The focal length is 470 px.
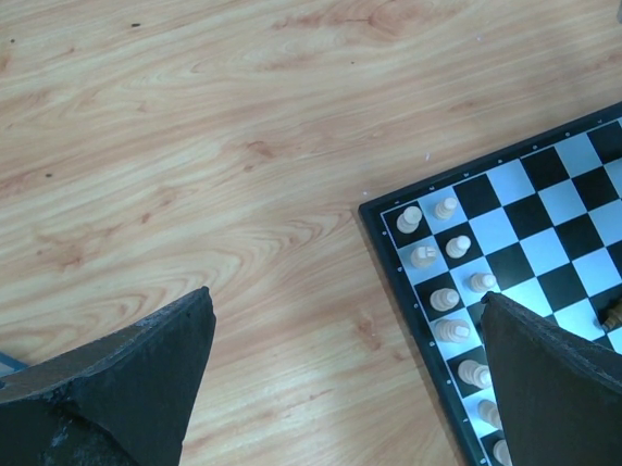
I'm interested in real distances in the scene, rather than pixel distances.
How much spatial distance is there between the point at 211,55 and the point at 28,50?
165mm

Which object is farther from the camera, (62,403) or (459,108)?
(459,108)

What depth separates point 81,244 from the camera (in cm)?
41.1

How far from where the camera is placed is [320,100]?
1.388ft

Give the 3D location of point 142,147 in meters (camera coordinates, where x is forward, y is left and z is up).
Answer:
(0.424, 0.145, 0.074)

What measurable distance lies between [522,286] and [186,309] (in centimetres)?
31.2

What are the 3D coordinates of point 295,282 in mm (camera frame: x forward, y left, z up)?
(392, 12, -42)

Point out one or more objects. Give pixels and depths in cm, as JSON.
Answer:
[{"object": "board", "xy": [579, 198], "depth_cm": 37.4}]

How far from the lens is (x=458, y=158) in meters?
0.404

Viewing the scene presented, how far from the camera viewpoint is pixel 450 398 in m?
0.351

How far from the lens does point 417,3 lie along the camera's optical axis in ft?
1.432

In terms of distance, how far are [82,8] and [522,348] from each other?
0.493 m

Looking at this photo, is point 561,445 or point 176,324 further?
point 176,324

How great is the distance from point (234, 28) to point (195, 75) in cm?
5.7

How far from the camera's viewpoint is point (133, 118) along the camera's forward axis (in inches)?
16.94

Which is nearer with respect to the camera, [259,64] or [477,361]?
[477,361]

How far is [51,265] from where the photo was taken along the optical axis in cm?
40.9

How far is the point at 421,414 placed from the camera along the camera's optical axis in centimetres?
36.5
